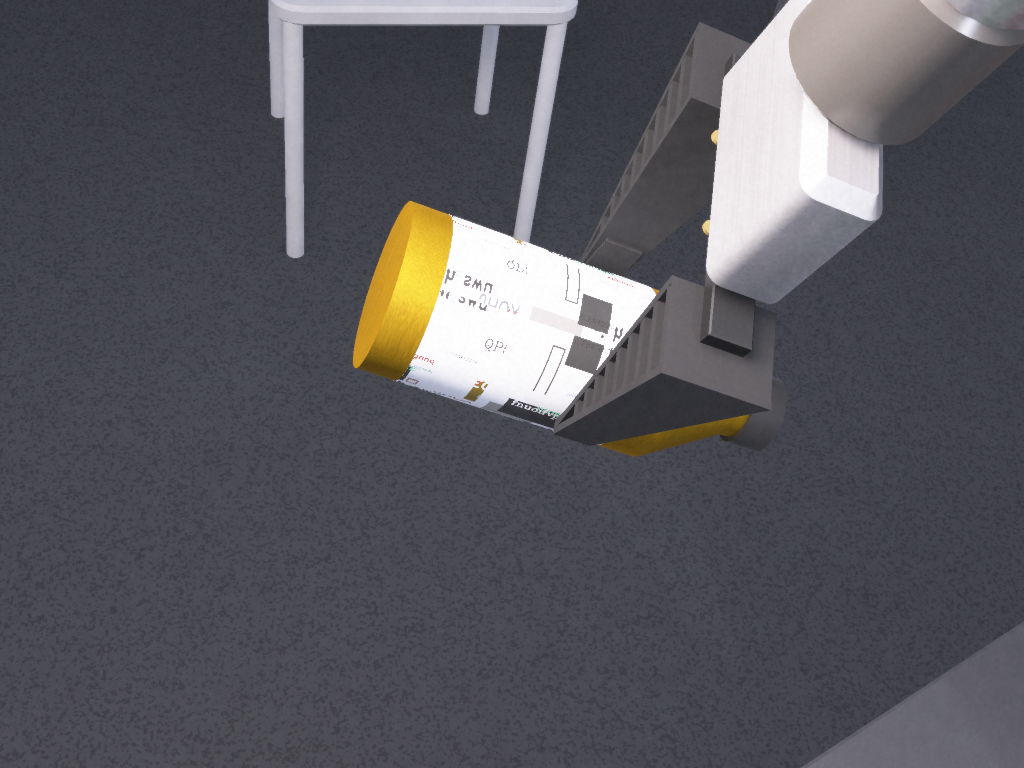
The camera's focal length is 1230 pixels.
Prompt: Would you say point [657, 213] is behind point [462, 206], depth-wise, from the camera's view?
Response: No.

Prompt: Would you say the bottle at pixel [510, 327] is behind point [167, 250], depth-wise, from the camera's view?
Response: No.

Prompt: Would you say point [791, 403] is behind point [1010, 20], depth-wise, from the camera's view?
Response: Yes.

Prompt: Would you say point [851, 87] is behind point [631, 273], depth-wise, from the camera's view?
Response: No.

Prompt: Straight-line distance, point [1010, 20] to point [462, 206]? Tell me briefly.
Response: ~1897 millimeters

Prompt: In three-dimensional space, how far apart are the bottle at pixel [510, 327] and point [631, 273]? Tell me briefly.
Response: Somewhere around 1677 millimeters.

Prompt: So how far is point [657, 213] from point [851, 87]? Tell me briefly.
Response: Approximately 145 millimeters.

